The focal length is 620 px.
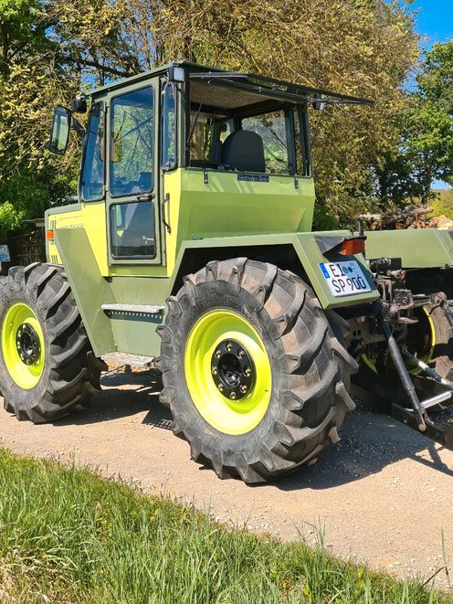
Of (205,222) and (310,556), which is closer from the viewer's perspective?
(310,556)

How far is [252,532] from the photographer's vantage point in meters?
3.23

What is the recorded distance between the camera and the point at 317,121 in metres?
12.0

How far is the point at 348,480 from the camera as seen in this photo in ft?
12.9

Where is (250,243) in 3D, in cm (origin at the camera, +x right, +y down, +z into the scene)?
(16, -39, 410)

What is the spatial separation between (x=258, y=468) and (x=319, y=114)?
365 inches

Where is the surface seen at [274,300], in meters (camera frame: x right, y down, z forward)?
(0.29, -0.01, 3.81)

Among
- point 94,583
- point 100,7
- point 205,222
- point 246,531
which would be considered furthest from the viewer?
point 100,7

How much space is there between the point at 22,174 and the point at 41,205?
2.52ft

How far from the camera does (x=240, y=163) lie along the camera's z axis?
204 inches

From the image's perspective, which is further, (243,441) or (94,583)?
(243,441)

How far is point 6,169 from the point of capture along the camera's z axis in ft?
41.5

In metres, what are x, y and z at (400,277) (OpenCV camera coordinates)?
(1.29, -0.19, 4.58)

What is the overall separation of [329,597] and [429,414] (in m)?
3.01

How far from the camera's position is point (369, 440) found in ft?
15.0

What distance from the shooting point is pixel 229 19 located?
11484 millimetres

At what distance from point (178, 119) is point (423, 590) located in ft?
11.2

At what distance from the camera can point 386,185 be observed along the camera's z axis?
31976 millimetres

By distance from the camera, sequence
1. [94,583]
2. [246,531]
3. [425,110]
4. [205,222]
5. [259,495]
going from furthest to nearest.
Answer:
[425,110] > [205,222] > [259,495] > [246,531] > [94,583]

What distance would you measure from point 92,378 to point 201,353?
1.58m

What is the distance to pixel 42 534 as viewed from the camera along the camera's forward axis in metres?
2.88

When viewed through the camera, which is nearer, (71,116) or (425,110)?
(71,116)

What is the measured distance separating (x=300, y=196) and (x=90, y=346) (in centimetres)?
225
